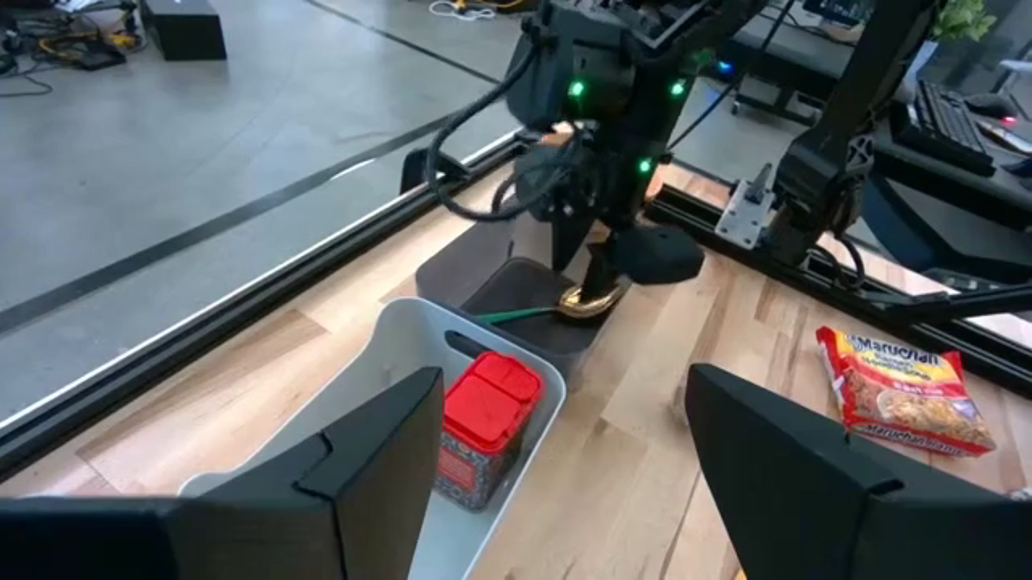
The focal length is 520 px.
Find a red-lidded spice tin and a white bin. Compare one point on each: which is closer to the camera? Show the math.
Red-lidded spice tin: pixel (492, 397), depth ≈ 31.2 cm
White bin: pixel (424, 337), depth ≈ 38.6 cm
Comparison: 31.2 < 38.6
Answer: red-lidded spice tin
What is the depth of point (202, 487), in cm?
25.5
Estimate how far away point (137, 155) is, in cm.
206.3
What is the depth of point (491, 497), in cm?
34.7
